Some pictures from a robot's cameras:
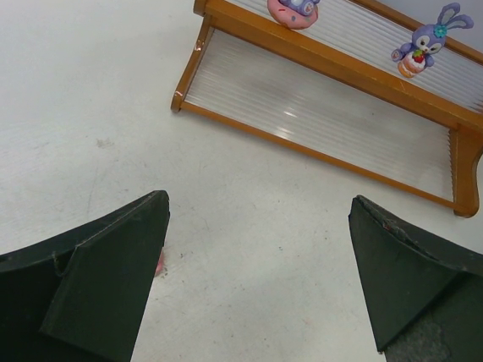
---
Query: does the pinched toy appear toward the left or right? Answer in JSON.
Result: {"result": "right"}
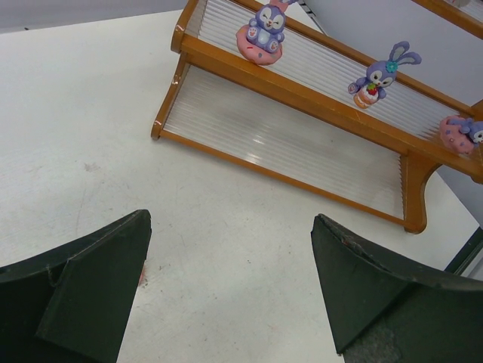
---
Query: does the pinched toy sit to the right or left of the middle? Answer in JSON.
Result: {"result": "right"}
